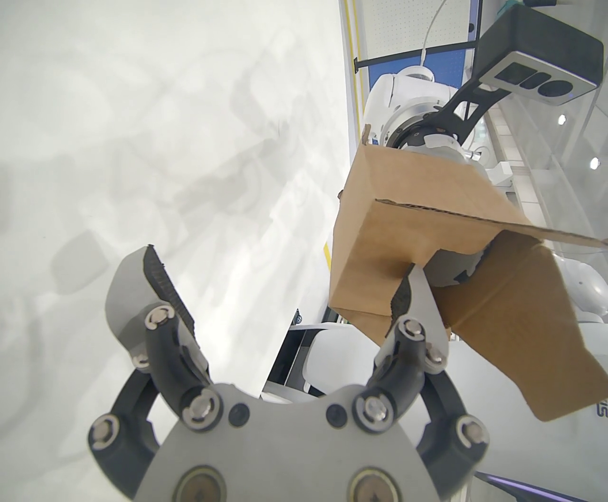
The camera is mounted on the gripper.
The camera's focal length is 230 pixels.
Question: If I drew a straight line from the surface at (460,264) to the carton seen at (404,227), how long would it be?
[A] 6 centimeters [B] 4 centimeters [C] 10 centimeters [D] 17 centimeters
Answer: [A] 6 centimeters

Question: Looking at this photo, what's the depth of the carton seen at (404,227)?
[A] 10 centimeters [B] 5 centimeters [C] 22 centimeters [D] 2 centimeters
Answer: [A] 10 centimeters

Question: how far the surface at (397,115) from the surface at (198,202)
[A] 21 centimeters [B] 56 centimeters [C] 35 centimeters
Answer: [A] 21 centimeters

Question: Would you say the surface at (450,82) is behind the surface at (369,167), depth-wise, from the camera's view?
[A] Yes [B] No
Answer: [A] Yes

